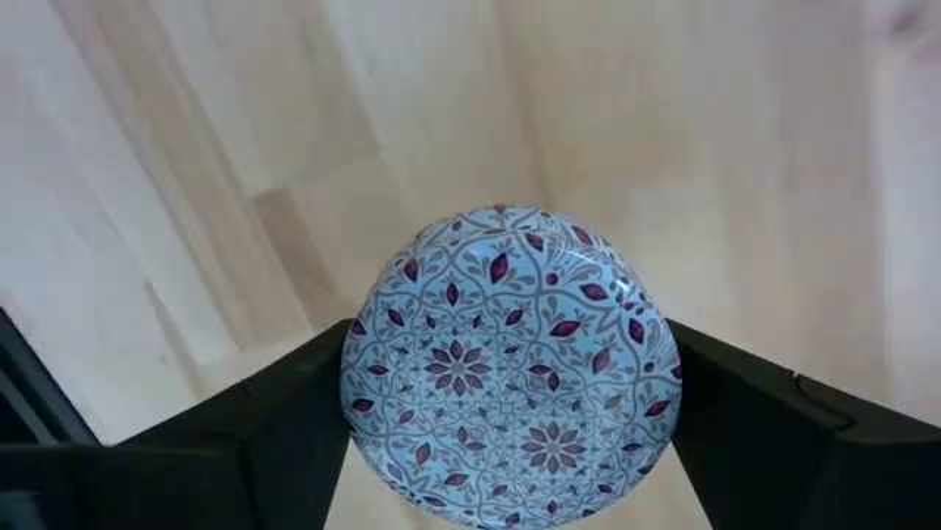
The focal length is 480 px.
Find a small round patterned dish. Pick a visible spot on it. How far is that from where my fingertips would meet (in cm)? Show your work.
Where the fingertips would meet: pixel (514, 344), depth ≈ 10.9 cm
Small round patterned dish: pixel (510, 376), depth ≈ 8.1 cm
Forward = object depth - fingertip depth = 8.1 - 10.9 = -2.8 cm
Right of the fingertips ≈ -0.3 cm
Down from the fingertips ≈ 0.1 cm
Total distance = √(forward² + right² + down²) = √((-2.8)² + (-0.3)² + 0.1²) = 2.8 cm
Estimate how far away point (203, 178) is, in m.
0.14
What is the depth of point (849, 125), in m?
0.13
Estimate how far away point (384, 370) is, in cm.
8.3
